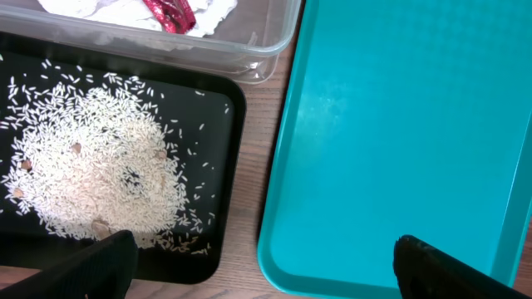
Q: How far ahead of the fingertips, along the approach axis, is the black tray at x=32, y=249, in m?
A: 0.113 m
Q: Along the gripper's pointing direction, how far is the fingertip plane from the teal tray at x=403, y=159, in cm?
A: 19.4 cm
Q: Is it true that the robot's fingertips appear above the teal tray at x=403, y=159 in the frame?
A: no
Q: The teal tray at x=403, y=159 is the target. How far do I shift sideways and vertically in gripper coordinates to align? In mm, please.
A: 152 mm right, 68 mm down
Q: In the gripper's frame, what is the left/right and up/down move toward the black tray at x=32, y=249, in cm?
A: 22.0 cm left, 12.2 cm down
